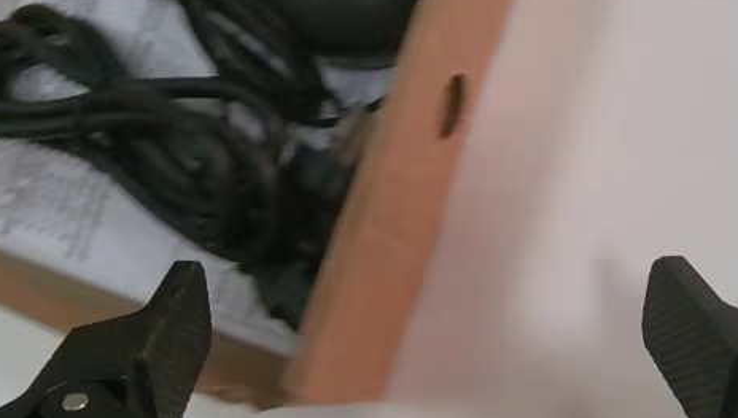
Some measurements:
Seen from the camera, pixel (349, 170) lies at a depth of 20 cm.
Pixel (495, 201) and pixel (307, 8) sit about 8 cm from each other.
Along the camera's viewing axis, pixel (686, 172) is 19 cm out.
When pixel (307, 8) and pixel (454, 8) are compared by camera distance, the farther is pixel (307, 8).
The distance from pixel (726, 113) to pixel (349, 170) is 11 cm.
